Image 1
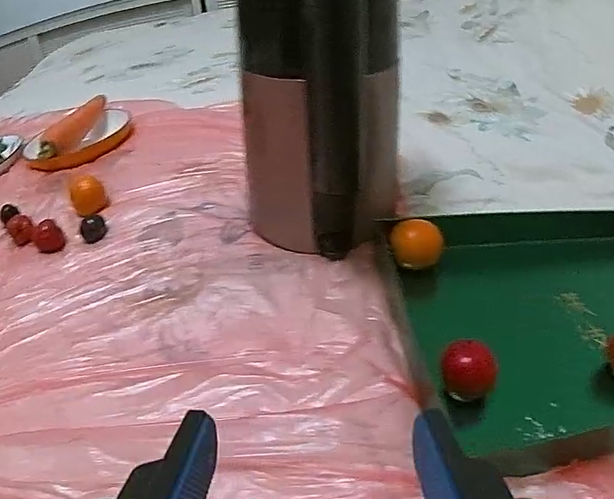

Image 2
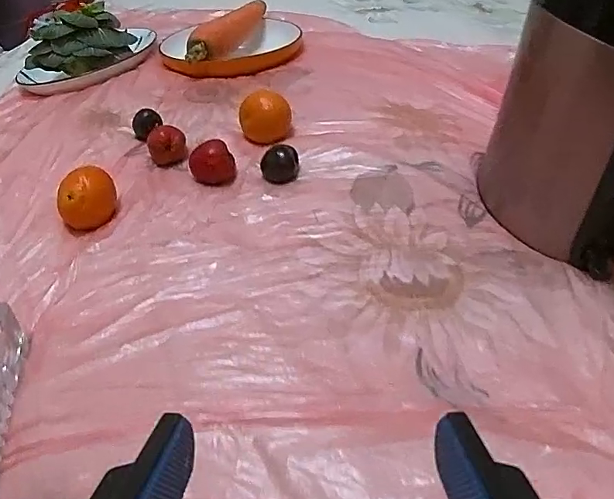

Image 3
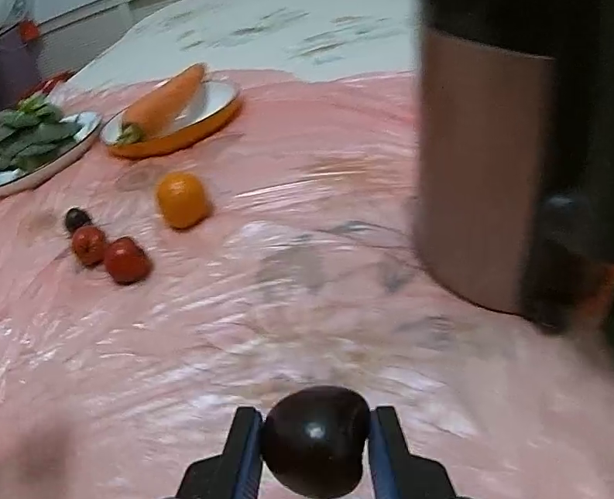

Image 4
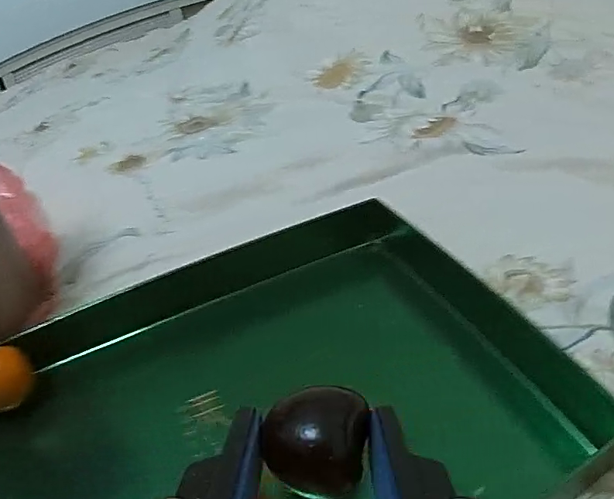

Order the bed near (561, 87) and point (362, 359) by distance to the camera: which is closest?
Point (362, 359).

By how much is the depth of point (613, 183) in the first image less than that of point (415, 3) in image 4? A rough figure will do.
0.14m.

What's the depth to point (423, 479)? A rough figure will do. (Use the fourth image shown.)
0.08m.

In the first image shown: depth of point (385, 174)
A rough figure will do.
0.41m.

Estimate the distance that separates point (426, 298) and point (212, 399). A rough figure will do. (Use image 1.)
0.17m.

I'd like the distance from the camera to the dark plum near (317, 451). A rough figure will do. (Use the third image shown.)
0.10m.

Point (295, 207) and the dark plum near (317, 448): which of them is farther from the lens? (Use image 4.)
Point (295, 207).

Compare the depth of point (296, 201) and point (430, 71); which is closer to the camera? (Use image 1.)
Point (296, 201).

